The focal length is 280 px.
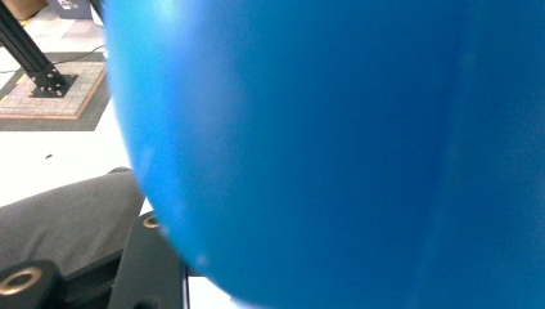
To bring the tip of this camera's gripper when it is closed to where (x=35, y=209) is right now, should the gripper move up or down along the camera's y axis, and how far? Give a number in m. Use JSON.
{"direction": "down", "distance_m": 0.067}

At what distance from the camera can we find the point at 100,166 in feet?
3.73

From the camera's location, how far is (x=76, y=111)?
4.386 feet

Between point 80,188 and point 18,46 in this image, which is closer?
point 80,188

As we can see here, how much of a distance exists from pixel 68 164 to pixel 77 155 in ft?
0.17

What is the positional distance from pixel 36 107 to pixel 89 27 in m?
0.79

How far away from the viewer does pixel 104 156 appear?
1171 mm

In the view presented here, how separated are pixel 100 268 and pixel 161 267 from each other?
20 mm

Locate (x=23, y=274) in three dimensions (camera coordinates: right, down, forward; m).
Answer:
(-0.055, 0.027, 0.062)

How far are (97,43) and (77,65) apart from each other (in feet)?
0.79

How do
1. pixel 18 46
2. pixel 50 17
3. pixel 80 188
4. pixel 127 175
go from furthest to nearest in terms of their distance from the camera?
1. pixel 50 17
2. pixel 18 46
3. pixel 127 175
4. pixel 80 188

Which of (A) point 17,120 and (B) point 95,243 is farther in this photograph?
(A) point 17,120

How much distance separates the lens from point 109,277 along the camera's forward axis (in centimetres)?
7.3

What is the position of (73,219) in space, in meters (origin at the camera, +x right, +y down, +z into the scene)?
(-0.262, 0.087, 0.367)

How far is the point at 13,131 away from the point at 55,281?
5.392 ft

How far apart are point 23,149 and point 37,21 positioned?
1.24 m

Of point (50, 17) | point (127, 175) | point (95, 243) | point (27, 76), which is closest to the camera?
point (95, 243)

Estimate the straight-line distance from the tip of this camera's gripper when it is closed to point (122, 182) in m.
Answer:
0.39

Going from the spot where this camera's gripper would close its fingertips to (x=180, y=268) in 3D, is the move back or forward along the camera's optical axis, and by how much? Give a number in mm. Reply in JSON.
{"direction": "back", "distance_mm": 45}

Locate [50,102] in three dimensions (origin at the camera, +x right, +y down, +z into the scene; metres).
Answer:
(-1.100, -0.257, 1.377)

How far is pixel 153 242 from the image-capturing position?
7.6 cm

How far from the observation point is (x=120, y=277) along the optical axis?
6.3 centimetres

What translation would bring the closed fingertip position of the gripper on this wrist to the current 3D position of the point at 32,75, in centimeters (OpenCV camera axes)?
(-118.2, -39.2, 124.7)

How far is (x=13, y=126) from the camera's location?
1.28 metres

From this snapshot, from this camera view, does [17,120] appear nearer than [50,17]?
Yes

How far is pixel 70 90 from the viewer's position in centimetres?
143.2

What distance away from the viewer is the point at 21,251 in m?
0.34
